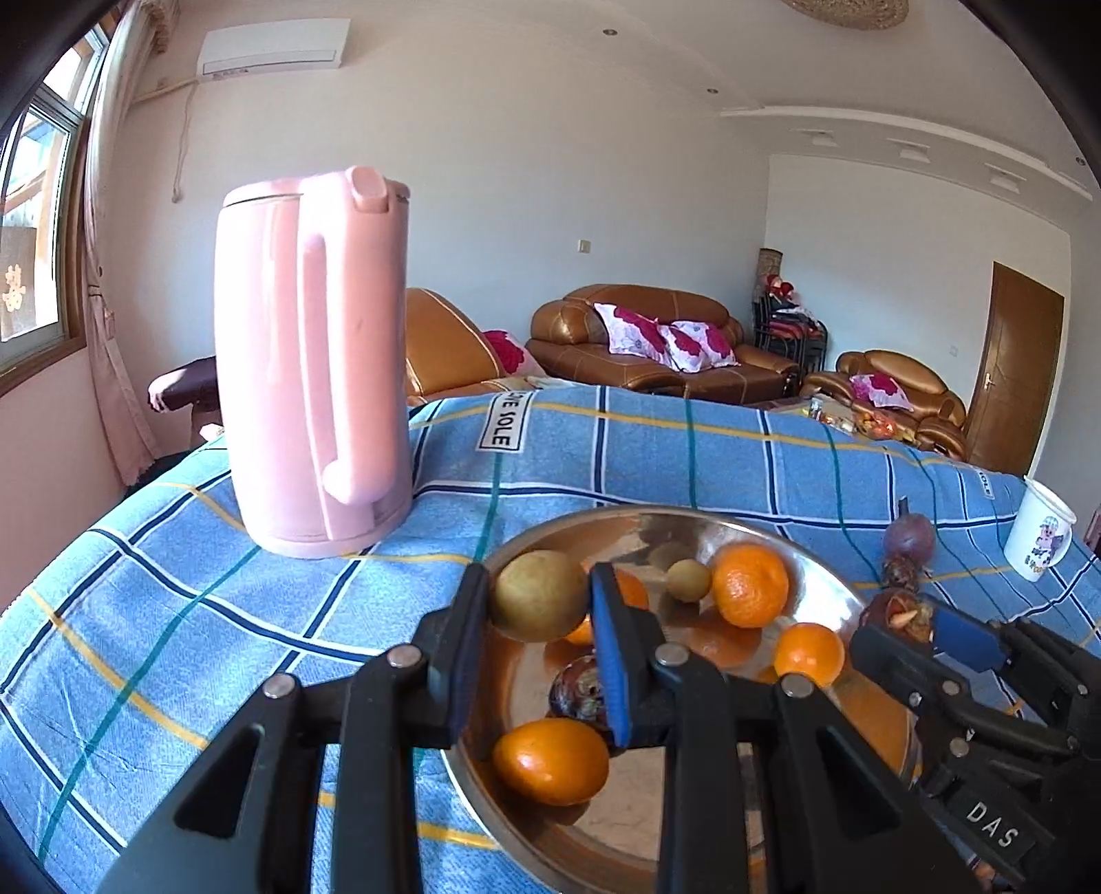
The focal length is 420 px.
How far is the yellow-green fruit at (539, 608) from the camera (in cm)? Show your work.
Physical span ≈ 2.6 cm
Endpoints: (539, 549), (539, 643)
Apparent span = 643 - 549 = 94 px
Depth = focal length × physical span / apparent span = 420 × 2.6 / 94 = 11.6 cm
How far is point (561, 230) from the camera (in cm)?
245.0
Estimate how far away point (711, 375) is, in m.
2.486
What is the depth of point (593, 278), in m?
2.739
